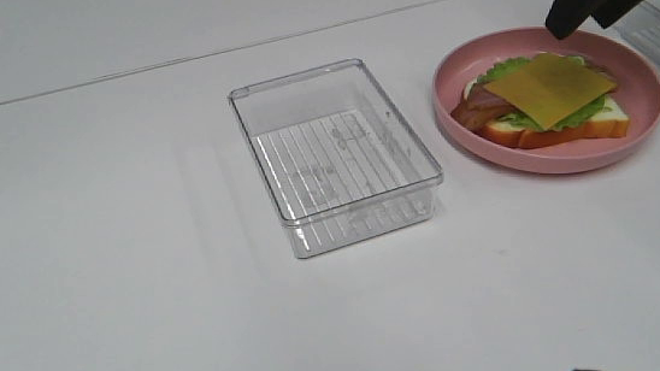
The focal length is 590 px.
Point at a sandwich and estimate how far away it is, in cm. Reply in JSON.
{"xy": [548, 99], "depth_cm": 53.6}
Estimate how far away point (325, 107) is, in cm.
59.5
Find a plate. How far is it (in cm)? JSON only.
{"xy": [640, 94], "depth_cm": 56.2}
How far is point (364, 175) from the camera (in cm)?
53.8
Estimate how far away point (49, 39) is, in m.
0.728
